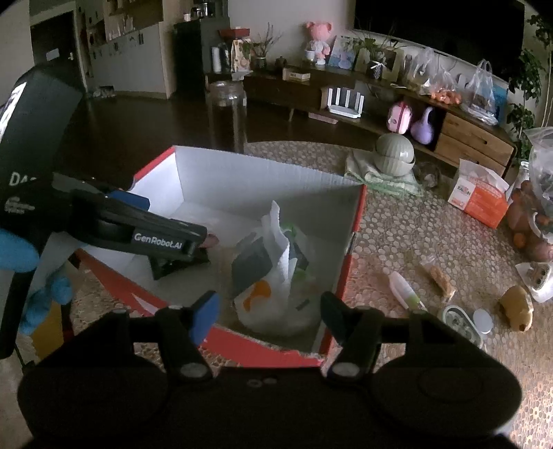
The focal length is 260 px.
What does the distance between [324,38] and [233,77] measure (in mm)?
811

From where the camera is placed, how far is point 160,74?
2299 mm

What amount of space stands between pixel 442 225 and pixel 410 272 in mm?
153

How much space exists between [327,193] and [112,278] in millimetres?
261

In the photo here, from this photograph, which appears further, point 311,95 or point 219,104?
point 311,95

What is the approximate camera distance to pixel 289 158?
0.533 m

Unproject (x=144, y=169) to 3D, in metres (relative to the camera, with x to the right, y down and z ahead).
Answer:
(-0.168, -0.087, 0.305)

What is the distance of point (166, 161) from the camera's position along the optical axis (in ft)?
1.129

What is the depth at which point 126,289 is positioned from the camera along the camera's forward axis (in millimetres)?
211

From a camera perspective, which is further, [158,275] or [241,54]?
[241,54]

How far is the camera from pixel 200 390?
0.159 feet

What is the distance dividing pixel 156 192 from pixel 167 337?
32.1cm

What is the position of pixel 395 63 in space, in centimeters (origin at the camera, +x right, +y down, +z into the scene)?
(87.5, -121.3, 135.2)

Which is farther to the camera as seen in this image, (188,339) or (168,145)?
(168,145)

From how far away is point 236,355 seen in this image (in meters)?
0.215

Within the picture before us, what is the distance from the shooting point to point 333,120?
185.6 cm

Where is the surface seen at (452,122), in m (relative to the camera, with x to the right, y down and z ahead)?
(1.080, -0.675, 1.144)

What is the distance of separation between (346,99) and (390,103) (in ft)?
1.100

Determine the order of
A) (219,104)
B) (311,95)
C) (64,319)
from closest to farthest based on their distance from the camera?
1. (219,104)
2. (64,319)
3. (311,95)

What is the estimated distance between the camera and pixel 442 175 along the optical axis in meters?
0.518

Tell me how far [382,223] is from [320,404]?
15.57 inches

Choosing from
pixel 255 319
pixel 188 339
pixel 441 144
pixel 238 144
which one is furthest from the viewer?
pixel 441 144

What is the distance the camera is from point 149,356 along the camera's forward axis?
23.7cm
